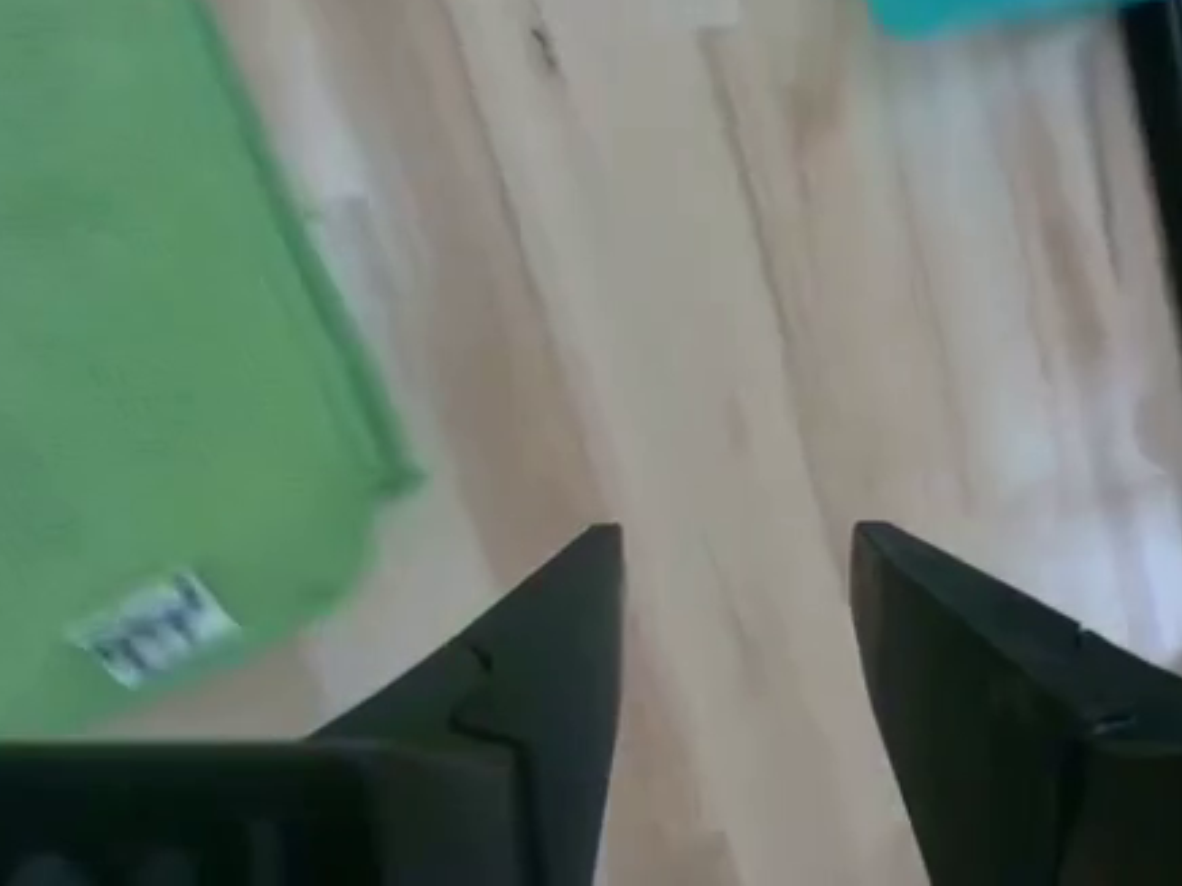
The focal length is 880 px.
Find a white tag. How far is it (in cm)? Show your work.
Pixel: (150, 627)
Edges: (132, 591), (173, 667)
Span in pixels = sqrt((173 - 132)**2 + (667 - 591)**2) = 86 px
Real span ~ 1.7 cm
Depth = focal length * real span / span in pixels = 880 * 1.7 / 86 = 17.4 cm
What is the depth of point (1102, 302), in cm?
37.6
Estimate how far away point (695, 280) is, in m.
0.253
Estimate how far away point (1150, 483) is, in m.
0.393
